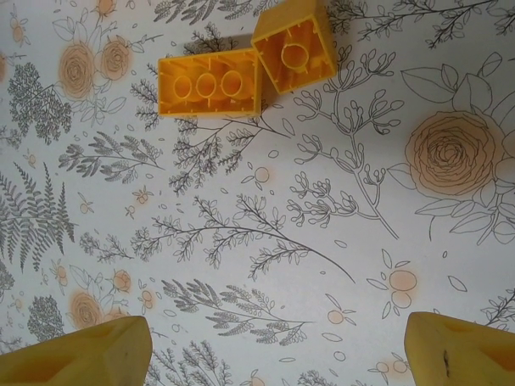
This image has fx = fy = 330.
Prompt: Suppose the short orange-yellow brick at 293,43 stays put and the long orange-yellow brick at 208,82 is blown away from it. Would the long orange-yellow brick at 208,82 drift to the right in the photo?
Response: no

Prompt: Sweeping a sheet leftward across the whole view, which ends up covered first: the long orange-yellow brick at 208,82 or the short orange-yellow brick at 293,43?
Response: the short orange-yellow brick

